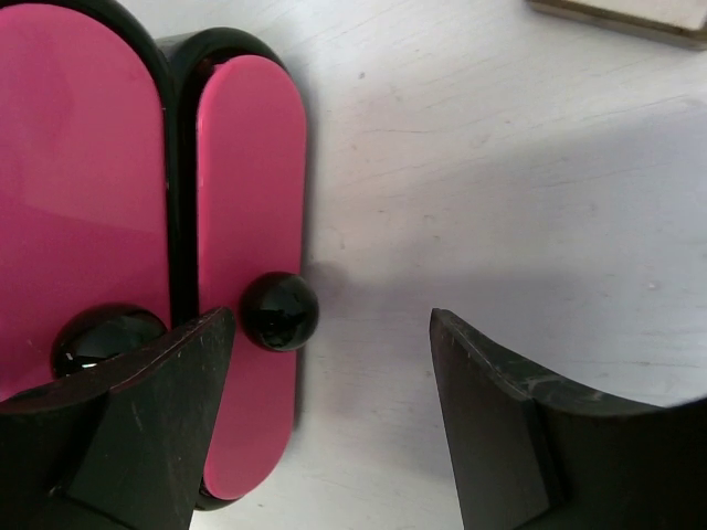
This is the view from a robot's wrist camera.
How much more must the gripper move forward for its fingers to be level with the larger black knob seen at x=278, y=304? (Unit: inches) Answer in a sentence.

That'd be 0.4 inches.

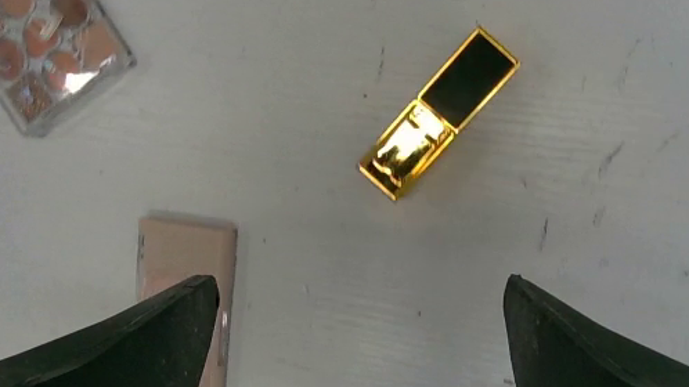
How much more must the gripper move forward for its fingers to be level with the square palette seen at x=44, y=46? (Unit: inches) Answer in a sentence.

That'd be 5.6 inches.

